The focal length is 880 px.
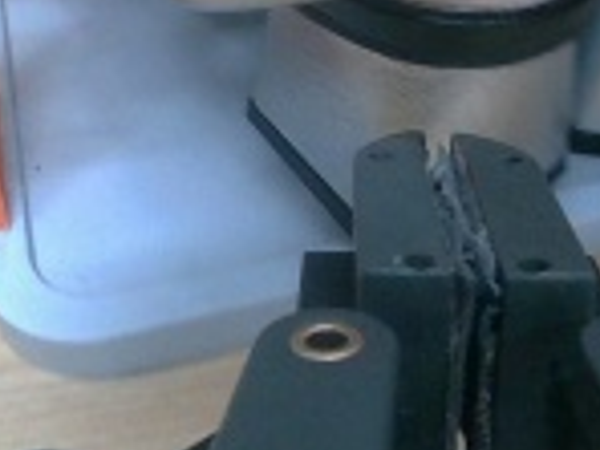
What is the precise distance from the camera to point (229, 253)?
17.0 centimetres

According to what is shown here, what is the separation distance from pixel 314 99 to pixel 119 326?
5.3cm

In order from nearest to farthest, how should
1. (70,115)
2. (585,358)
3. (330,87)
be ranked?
(585,358), (330,87), (70,115)

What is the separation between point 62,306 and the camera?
0.160 metres

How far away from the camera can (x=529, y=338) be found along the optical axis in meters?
0.080

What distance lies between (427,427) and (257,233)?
95 millimetres

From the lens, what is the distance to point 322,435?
0.064 metres

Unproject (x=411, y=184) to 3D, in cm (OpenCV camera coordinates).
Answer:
(1.3, -0.5, 10.0)

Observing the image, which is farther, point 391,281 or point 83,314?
point 83,314

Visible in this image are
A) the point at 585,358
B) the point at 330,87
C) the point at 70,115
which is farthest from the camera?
the point at 70,115

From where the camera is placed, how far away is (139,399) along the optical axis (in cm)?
16.0

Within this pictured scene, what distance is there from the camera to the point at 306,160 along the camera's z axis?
0.568ft

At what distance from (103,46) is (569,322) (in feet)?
0.504

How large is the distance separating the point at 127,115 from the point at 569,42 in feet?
0.311

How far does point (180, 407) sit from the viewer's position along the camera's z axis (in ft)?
0.523

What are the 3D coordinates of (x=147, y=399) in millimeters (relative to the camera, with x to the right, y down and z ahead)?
(-27, 31, 160)

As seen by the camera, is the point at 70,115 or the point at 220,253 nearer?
the point at 220,253

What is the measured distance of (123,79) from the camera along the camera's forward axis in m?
0.200

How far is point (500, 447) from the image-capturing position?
0.082 metres

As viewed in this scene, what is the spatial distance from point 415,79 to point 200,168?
0.059m

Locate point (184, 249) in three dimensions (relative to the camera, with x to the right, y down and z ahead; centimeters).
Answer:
(-2.1, 0.5, 17.0)

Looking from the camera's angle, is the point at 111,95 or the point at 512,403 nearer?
the point at 512,403
